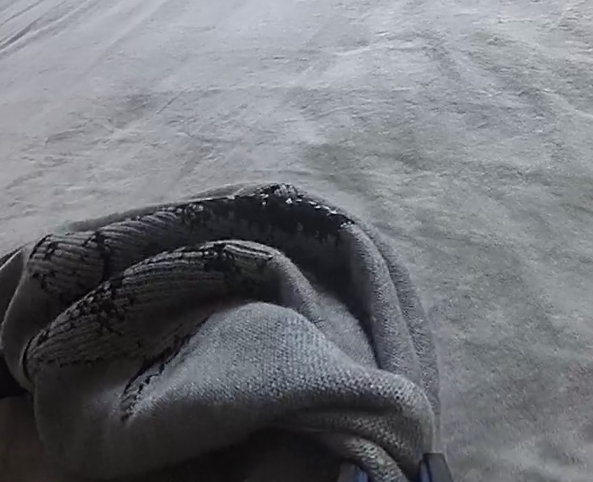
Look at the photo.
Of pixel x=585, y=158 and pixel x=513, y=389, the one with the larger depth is pixel x=585, y=158.
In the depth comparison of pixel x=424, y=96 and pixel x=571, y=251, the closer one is pixel x=571, y=251.
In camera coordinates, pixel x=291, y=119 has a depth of 440 millimeters.
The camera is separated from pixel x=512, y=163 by 345 millimeters.
